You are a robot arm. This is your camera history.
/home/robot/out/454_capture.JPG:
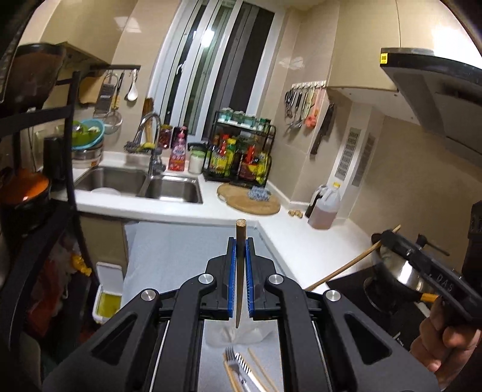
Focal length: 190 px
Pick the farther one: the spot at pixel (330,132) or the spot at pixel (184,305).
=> spot at pixel (330,132)
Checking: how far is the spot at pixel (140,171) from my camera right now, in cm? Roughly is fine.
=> 101
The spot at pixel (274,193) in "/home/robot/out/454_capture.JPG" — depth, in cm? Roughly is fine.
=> 112
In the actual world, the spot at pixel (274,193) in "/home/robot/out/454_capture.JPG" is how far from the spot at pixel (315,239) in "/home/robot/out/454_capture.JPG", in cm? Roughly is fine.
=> 42
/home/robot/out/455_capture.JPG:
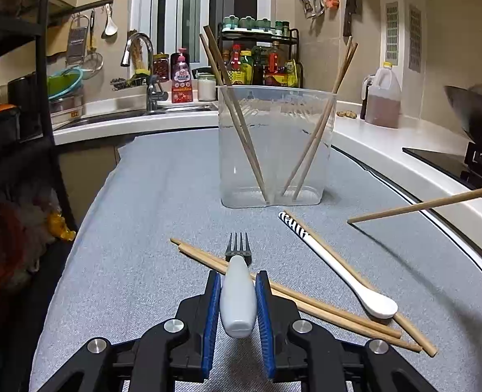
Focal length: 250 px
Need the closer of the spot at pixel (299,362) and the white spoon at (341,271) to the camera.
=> spot at pixel (299,362)
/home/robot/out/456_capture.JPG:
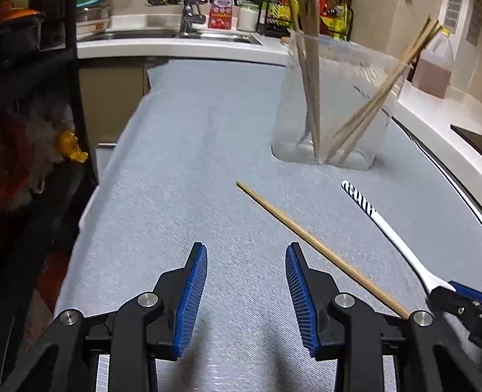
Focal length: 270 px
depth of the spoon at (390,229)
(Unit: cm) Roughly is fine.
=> 25
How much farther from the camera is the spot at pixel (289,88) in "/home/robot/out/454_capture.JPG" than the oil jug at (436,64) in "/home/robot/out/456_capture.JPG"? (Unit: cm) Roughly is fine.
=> 43
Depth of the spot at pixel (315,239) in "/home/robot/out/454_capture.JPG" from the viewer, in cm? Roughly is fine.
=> 78
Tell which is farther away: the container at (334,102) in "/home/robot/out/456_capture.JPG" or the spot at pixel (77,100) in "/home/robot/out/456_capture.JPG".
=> spot at pixel (77,100) in "/home/robot/out/456_capture.JPG"
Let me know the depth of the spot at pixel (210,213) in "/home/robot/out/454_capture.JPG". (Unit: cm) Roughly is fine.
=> 77
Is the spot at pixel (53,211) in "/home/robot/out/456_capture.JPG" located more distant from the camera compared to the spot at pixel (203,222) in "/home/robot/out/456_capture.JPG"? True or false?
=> True.
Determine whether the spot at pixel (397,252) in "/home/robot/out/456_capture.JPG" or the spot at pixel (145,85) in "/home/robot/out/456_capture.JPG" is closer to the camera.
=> spot at pixel (397,252) in "/home/robot/out/456_capture.JPG"
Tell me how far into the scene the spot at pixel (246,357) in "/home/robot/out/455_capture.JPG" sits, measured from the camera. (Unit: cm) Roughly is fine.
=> 14
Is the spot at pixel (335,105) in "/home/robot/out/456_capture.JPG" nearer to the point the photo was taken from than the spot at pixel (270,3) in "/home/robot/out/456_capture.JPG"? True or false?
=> True.
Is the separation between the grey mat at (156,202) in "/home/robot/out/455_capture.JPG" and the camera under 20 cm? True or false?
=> False.
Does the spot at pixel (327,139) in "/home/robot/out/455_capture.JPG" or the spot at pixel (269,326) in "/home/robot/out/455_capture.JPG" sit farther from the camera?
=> spot at pixel (327,139) in "/home/robot/out/455_capture.JPG"
